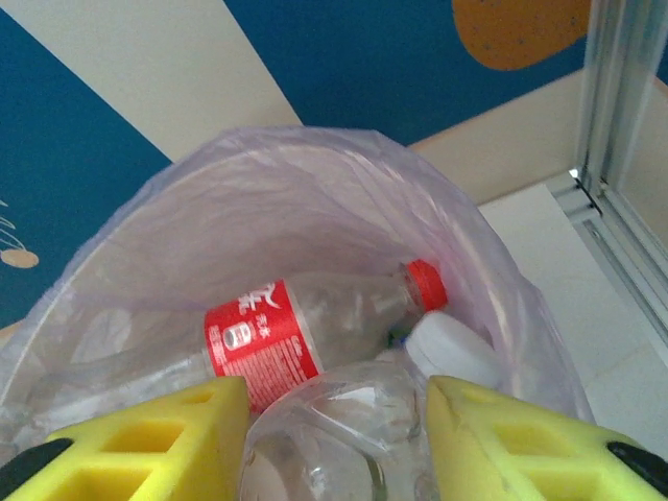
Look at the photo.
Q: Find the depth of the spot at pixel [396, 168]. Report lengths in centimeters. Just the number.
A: 18.6
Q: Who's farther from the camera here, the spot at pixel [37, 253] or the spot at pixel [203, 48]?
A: spot at pixel [37, 253]
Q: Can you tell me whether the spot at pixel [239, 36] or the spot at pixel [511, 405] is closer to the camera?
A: spot at pixel [511, 405]
